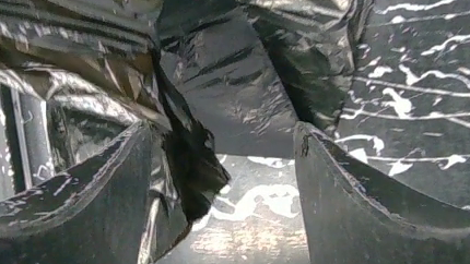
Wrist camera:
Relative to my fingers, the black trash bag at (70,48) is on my left.
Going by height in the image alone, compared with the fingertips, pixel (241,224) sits lower.
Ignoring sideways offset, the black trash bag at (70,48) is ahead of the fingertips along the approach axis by 0.029m.
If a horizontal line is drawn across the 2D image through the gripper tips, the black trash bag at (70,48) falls above it.
